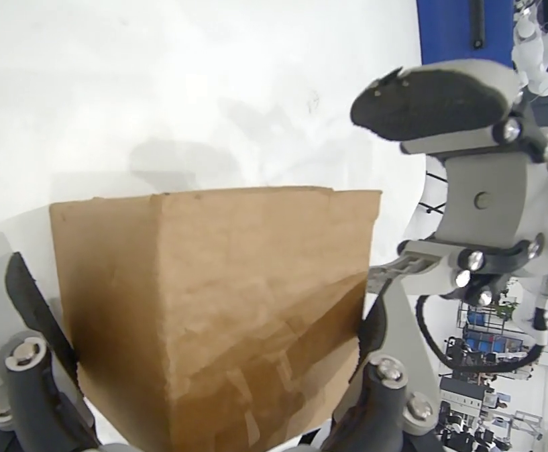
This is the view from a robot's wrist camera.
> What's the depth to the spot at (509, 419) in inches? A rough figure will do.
About 237 inches
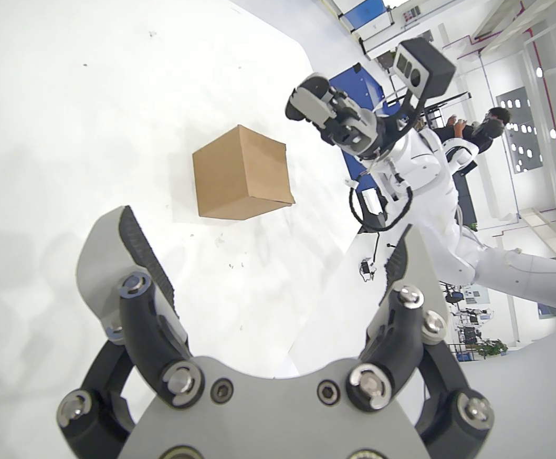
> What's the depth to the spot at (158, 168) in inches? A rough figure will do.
About 10 inches
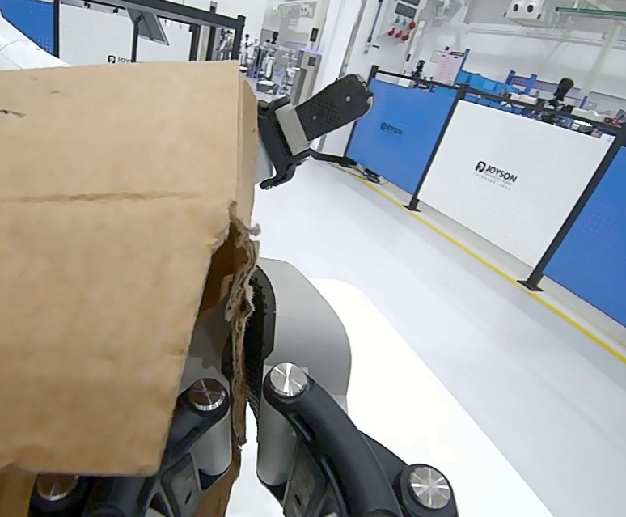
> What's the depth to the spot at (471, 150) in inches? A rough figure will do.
About 131 inches
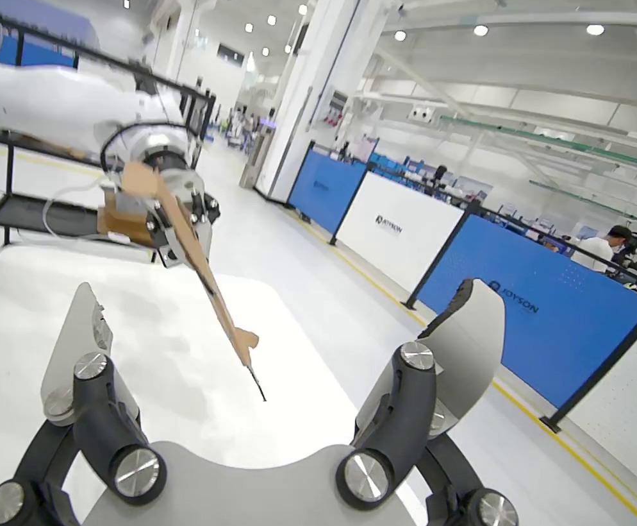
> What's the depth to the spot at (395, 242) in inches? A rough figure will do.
About 135 inches
